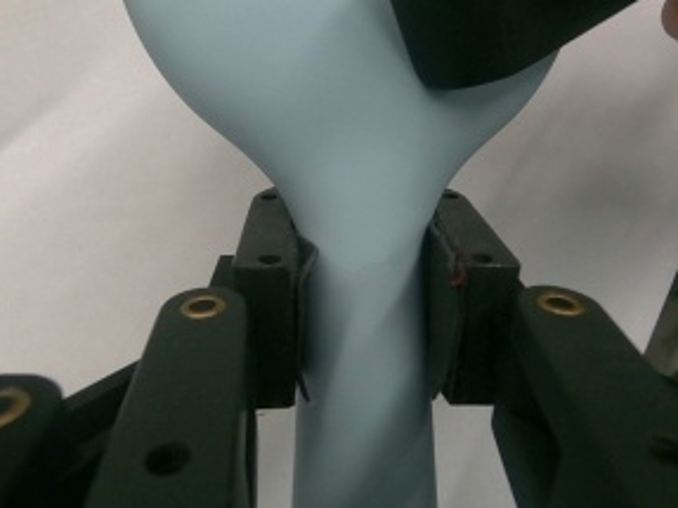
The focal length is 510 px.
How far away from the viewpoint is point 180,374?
6.3 centimetres

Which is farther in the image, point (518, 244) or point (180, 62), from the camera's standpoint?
point (518, 244)

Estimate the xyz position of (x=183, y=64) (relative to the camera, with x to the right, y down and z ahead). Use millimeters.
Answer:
(-23, -28, 76)

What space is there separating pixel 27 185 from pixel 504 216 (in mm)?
184

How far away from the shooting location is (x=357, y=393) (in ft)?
0.289

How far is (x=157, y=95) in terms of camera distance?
0.717 ft

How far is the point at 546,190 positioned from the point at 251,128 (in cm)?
15.2

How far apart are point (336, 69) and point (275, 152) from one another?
1.7cm

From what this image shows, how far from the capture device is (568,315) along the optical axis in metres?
0.076

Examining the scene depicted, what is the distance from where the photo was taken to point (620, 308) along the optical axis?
0.586 ft

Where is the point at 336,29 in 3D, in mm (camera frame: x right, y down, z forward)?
(0, -32, 73)

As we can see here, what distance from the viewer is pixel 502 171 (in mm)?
204

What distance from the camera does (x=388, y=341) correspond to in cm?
9.1

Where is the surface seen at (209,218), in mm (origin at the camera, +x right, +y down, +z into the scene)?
(-49, -13, 192)

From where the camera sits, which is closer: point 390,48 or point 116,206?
point 390,48

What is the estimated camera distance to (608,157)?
208 millimetres

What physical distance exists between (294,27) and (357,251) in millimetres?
38

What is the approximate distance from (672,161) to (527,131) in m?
0.058

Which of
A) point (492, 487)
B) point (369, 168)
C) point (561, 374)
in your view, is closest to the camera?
point (561, 374)

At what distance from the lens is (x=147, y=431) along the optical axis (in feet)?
0.175

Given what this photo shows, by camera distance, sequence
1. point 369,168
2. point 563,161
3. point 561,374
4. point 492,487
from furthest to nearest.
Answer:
point 563,161, point 492,487, point 369,168, point 561,374

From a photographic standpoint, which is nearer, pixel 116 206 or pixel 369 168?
pixel 369 168

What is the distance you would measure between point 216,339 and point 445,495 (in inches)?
4.37
